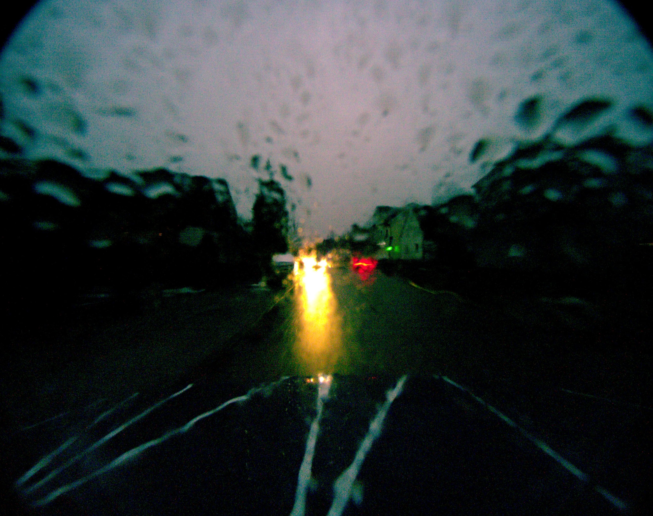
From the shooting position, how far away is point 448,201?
17731 mm

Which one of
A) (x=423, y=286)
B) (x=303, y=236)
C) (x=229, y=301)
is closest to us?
(x=229, y=301)

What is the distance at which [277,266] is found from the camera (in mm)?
15832

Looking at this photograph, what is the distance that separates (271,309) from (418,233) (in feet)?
110

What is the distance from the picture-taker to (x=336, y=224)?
32.1 metres

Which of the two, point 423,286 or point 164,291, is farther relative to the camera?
point 423,286

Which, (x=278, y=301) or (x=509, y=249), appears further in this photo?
(x=509, y=249)

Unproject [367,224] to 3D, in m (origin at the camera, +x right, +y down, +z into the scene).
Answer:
(6.60, -6.06, 38.30)

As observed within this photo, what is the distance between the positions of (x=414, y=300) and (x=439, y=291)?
107 inches

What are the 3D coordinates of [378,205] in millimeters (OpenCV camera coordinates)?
(11516, -12608, 52470)

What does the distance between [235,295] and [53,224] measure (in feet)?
40.6

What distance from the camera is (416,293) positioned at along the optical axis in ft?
33.9

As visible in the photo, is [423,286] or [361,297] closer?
[361,297]

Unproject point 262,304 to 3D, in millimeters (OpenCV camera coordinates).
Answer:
(-2335, 1584, 8258)

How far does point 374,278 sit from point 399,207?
39.4 meters

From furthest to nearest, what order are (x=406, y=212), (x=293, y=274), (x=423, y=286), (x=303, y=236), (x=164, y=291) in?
(x=406, y=212) > (x=303, y=236) > (x=293, y=274) > (x=423, y=286) > (x=164, y=291)

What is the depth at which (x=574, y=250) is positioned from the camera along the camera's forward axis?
15.1 metres

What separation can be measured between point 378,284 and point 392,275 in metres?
6.44

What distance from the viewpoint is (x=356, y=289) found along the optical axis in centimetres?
1160

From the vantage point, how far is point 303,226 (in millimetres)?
23122

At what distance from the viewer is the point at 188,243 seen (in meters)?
14.2

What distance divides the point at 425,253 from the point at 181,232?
31384mm

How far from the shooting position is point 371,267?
25992 millimetres
